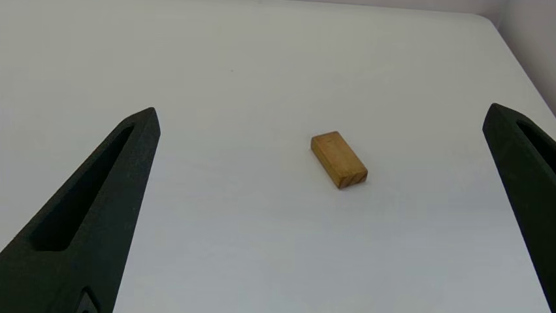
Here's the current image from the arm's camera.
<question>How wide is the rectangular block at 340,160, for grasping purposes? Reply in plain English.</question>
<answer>Maybe 1.2 inches.</answer>
